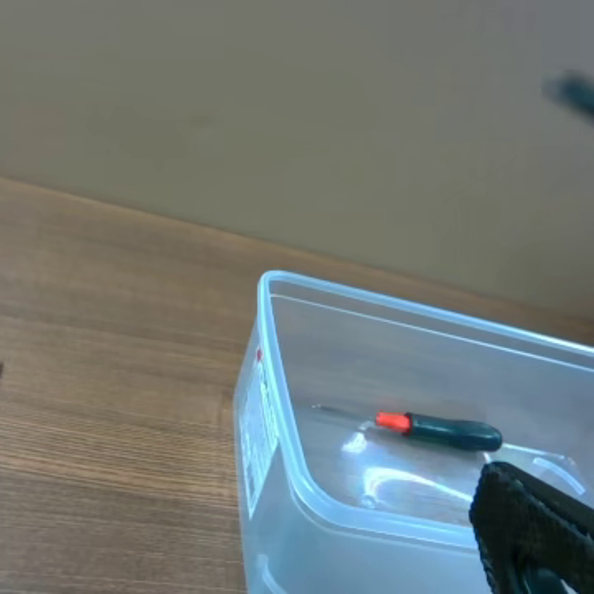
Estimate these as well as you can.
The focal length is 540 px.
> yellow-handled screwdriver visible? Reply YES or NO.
NO
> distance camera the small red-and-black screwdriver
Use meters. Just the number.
0.381
